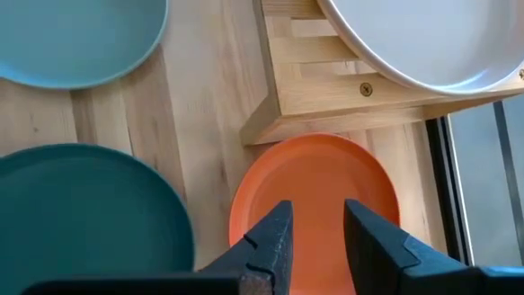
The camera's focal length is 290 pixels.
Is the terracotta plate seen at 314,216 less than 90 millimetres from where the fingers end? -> Nope.
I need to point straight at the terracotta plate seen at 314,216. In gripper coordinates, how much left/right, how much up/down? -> Right by 13 millimetres and down by 119 millimetres.
